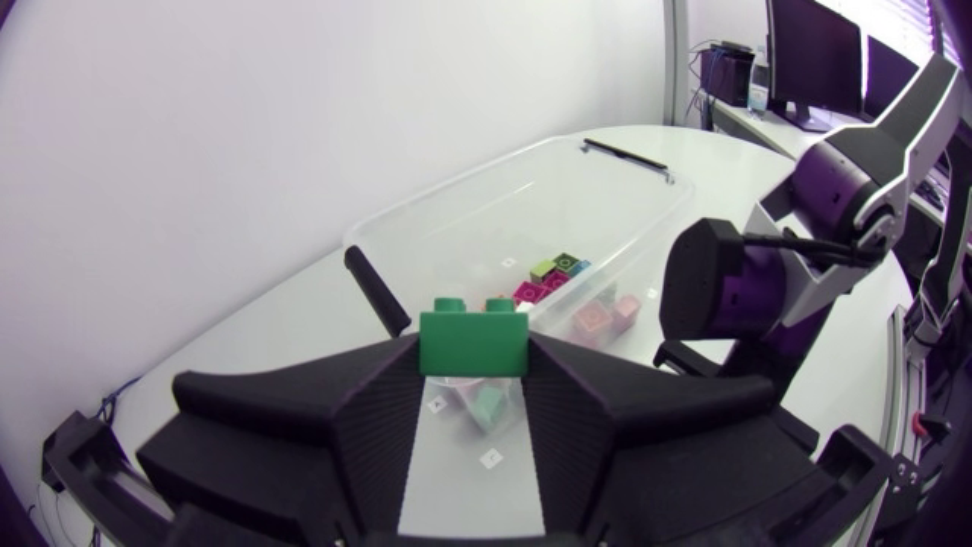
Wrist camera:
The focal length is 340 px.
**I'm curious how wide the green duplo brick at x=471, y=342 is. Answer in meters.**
0.018 meters

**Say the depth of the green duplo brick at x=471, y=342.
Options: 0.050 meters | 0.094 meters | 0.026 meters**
0.094 meters

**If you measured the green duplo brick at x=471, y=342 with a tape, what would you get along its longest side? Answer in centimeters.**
3.0 centimeters

